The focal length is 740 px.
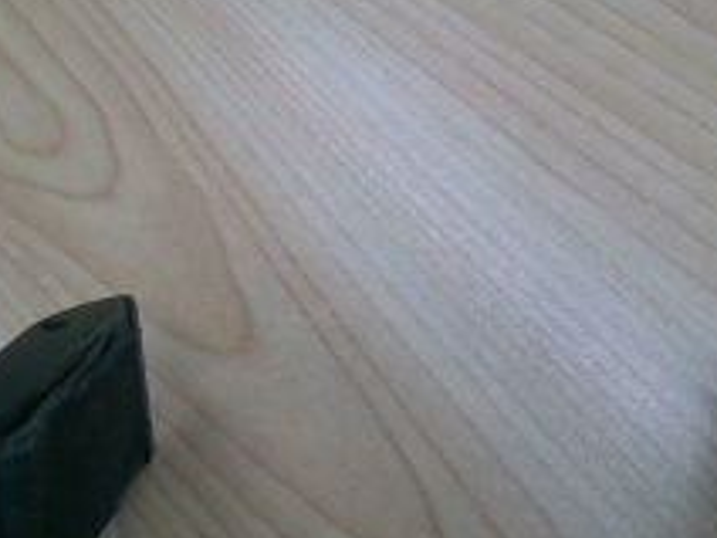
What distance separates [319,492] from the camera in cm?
9.6

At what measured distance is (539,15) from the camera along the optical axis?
13.5 centimetres

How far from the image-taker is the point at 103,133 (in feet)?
0.414

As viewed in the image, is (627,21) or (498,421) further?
(627,21)

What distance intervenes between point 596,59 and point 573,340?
5.5cm

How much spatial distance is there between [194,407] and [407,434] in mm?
29

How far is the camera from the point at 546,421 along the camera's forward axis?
0.099 m

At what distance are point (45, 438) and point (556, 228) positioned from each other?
3.09 inches

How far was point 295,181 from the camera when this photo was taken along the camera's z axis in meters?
0.120

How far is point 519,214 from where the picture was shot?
115 mm

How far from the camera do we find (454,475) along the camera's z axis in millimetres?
96

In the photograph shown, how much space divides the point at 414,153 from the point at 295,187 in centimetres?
2.0

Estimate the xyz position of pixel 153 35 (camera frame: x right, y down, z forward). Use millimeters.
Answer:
(-37, -43, 137)

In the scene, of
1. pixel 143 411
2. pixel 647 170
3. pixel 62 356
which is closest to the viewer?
pixel 62 356

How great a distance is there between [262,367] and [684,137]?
3.10 inches

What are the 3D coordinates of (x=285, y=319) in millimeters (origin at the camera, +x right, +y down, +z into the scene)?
(-10, 7, 108)

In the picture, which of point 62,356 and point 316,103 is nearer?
point 62,356

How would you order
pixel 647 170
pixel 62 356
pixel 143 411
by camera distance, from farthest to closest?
pixel 647 170 > pixel 143 411 > pixel 62 356

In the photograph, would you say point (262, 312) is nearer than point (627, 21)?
Yes

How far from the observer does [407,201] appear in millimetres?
117

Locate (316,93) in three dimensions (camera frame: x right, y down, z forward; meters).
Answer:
(-0.007, -0.031, 0.129)

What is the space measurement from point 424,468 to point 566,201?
4.8 cm

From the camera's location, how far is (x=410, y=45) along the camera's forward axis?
0.436ft
